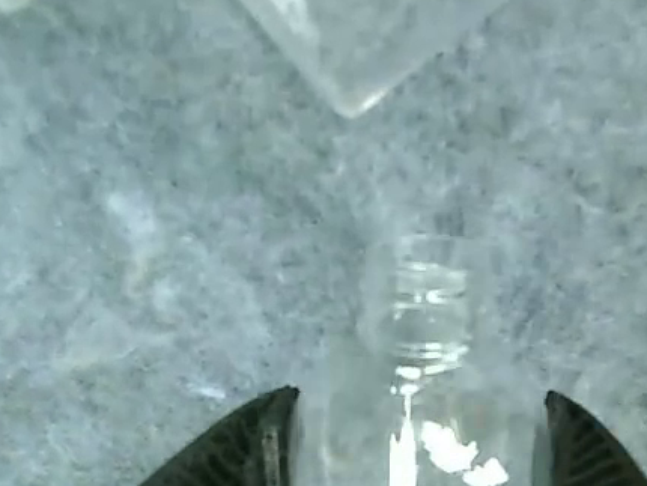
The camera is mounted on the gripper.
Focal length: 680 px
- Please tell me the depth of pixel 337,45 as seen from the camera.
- 4.4 inches.
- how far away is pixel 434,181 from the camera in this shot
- 4.6 inches.
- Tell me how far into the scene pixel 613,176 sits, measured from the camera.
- 4.5 inches.
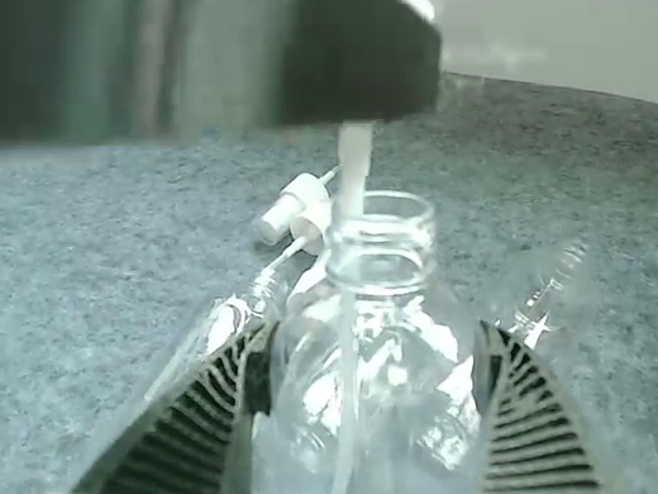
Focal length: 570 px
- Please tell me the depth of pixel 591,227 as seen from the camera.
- 11.6 inches.
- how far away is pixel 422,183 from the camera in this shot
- 13.1 inches.
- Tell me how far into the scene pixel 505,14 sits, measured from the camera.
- 15.8 inches.
